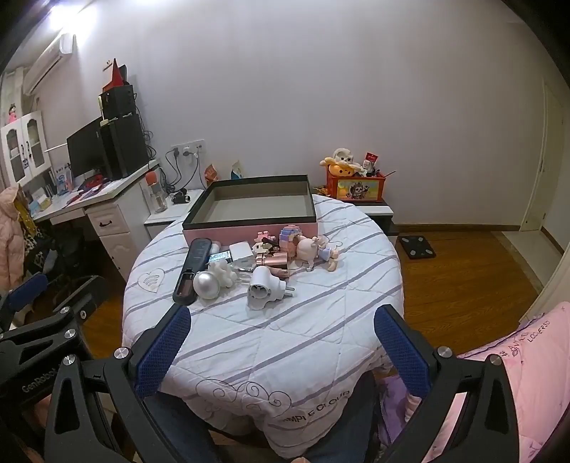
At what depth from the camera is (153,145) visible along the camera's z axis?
48.80 inches

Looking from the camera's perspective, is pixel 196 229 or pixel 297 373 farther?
pixel 196 229

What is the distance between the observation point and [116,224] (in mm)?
984

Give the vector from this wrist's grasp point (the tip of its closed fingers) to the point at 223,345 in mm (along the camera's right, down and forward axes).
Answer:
(-80, 104, 145)

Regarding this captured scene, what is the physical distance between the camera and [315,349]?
0.859 ft

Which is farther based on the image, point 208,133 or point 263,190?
point 208,133

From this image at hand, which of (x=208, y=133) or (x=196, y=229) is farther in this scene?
(x=208, y=133)

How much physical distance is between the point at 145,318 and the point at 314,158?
129.6cm

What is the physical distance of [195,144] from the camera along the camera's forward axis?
1257 millimetres

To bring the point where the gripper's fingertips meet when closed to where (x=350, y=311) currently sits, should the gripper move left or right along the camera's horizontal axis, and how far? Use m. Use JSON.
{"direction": "right", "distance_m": 0.103}

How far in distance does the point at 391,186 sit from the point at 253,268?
1395 mm

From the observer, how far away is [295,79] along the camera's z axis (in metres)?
1.013

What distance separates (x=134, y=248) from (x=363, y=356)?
129.9cm

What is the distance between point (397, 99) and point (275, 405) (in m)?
1.567

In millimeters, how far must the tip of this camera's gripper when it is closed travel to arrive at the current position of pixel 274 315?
195

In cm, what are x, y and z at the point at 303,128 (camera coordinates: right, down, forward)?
(13.6, -70.4, 120.5)

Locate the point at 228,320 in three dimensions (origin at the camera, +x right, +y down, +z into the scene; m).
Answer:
(-0.079, 0.115, 0.310)

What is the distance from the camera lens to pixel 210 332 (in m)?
0.293

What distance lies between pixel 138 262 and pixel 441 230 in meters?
2.156

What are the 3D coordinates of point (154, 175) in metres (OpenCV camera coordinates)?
(-0.750, -0.409, 1.107)

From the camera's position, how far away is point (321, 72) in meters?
0.976

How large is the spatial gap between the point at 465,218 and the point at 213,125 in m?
2.247

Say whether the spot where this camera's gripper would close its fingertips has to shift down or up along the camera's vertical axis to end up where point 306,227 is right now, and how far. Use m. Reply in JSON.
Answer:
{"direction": "up", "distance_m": 0.070}

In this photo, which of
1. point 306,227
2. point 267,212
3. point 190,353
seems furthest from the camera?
point 267,212

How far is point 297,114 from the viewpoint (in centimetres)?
115.2

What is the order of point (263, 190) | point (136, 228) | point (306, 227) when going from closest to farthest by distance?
point (306, 227) < point (263, 190) < point (136, 228)

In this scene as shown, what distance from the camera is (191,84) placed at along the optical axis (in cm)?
100.9
